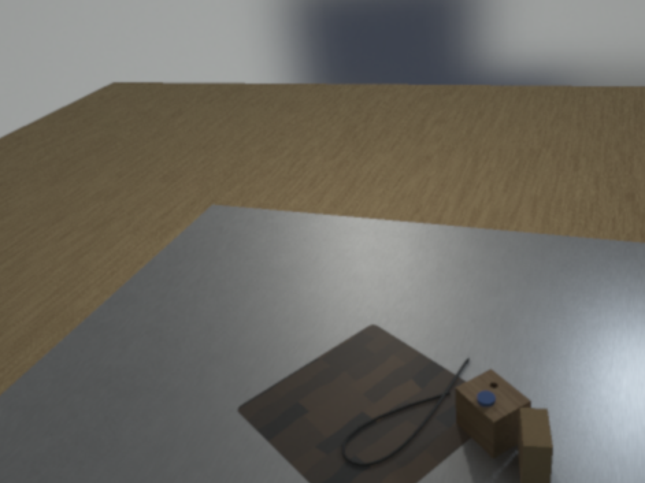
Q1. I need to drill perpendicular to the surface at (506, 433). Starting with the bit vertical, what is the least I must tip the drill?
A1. ~90 degrees

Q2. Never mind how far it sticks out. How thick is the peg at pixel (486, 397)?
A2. ~3 cm

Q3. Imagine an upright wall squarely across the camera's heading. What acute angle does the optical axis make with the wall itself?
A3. ~60 degrees

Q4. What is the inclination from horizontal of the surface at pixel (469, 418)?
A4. ~90 degrees

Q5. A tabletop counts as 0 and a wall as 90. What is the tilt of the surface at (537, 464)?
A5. ~90 degrees

